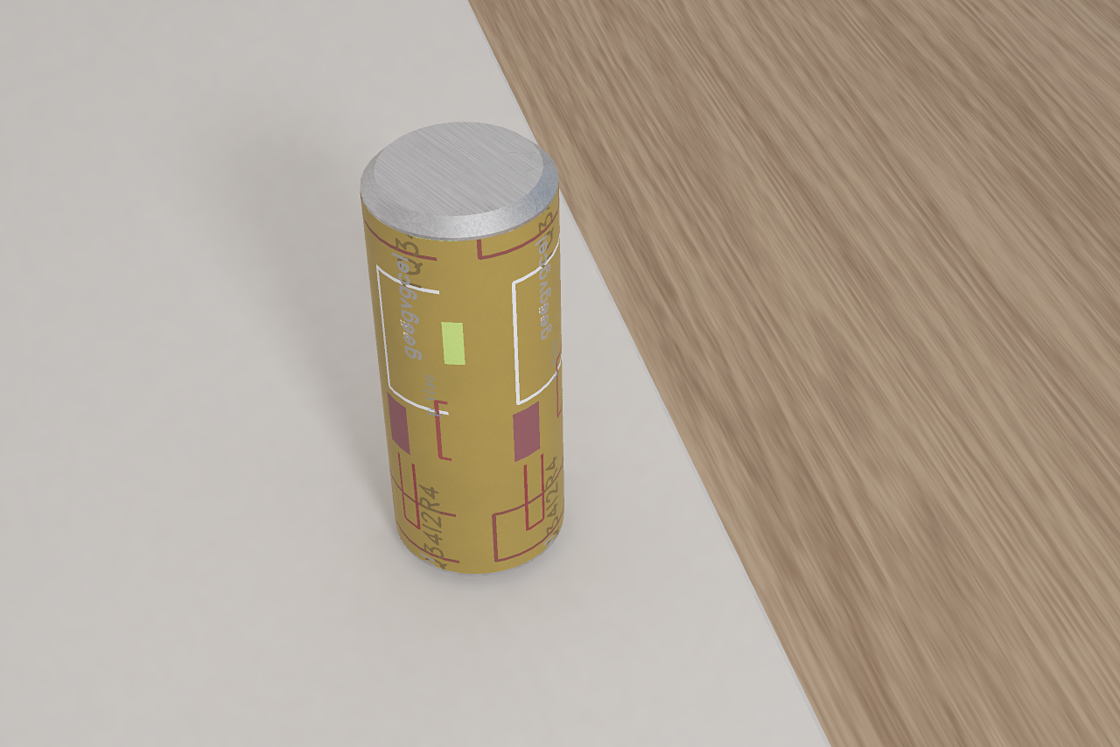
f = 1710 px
Prompt: what depth is the point at (x=718, y=330) at
[millimetres]
Response: The point at (x=718, y=330) sits about 1615 mm away.

Prompt: What's the depth to the can at (x=469, y=342), in millimetres?
Response: Around 459 mm.

Prompt: What is the depth value of the point at (x=1097, y=181), in millimetres?
Response: That's 1795 mm.

Prompt: Can you tell how far the point at (x=367, y=317) is from the camera, in millimetres?
Response: About 621 mm.

Prompt: Compute the depth of the point at (x=831, y=153) in camera coordinates. [millimetres]
Response: It's about 1842 mm away.

Prompt: I need the depth offset of the point at (x=566, y=247) relative to the point at (x=446, y=329), please. [millimetres]
Response: By about 196 mm.

